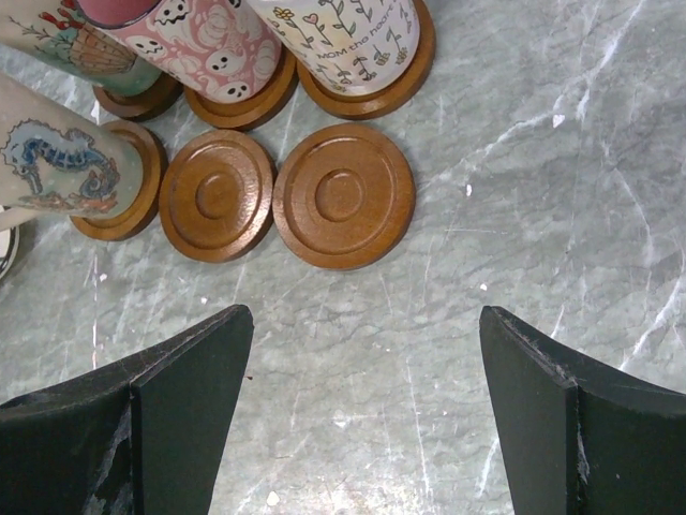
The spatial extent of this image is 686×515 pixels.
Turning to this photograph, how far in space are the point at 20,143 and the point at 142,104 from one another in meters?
0.129

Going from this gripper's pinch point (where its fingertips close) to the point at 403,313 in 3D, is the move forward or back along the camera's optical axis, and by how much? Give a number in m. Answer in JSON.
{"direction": "forward", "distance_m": 0.176}

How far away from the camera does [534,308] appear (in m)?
0.292

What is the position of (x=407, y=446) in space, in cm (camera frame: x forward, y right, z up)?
(31.2, 4.4, -12.8)

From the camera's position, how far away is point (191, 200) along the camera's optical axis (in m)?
0.396

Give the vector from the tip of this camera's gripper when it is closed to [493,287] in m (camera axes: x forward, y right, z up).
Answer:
(0.154, 0.094, -0.002)

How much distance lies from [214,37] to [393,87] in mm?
125

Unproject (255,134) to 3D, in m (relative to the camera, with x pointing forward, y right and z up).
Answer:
(0.390, -0.071, 0.101)

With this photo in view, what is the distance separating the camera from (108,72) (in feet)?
1.287

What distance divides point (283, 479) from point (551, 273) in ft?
0.787

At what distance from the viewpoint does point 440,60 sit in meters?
0.337

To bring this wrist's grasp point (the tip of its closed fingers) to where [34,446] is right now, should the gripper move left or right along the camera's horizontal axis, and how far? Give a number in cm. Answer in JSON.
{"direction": "left", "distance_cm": 4.6}

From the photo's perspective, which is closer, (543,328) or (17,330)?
(543,328)

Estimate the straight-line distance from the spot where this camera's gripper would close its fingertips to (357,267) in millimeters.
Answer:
187

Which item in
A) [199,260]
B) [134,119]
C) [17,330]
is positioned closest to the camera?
[199,260]

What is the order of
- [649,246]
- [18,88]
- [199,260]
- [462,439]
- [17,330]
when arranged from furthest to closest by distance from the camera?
[17,330], [199,260], [18,88], [462,439], [649,246]

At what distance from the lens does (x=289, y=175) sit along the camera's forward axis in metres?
0.360

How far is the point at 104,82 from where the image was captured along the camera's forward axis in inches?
15.97

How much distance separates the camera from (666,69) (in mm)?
278

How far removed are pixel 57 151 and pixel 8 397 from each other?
0.861 feet

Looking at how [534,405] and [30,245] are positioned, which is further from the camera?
[30,245]

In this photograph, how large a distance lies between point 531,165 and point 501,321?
0.217 meters

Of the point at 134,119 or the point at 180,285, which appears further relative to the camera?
the point at 134,119

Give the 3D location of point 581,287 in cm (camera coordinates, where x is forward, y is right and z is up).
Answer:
(28.3, 15.1, -1.9)

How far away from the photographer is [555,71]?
304 mm

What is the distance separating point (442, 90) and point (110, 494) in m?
0.321

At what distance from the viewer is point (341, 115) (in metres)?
0.354
